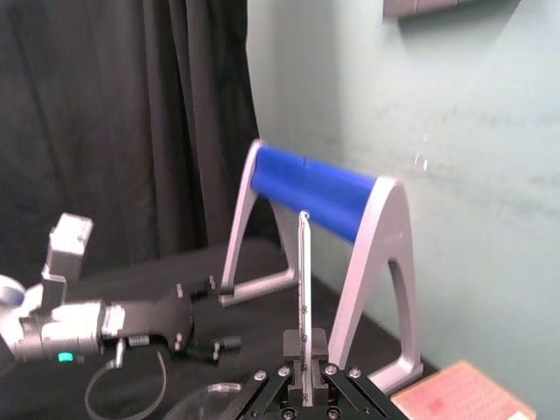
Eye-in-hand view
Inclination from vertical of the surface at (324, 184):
14°
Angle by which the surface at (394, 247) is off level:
89°
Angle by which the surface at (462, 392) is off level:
1°
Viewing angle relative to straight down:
71°
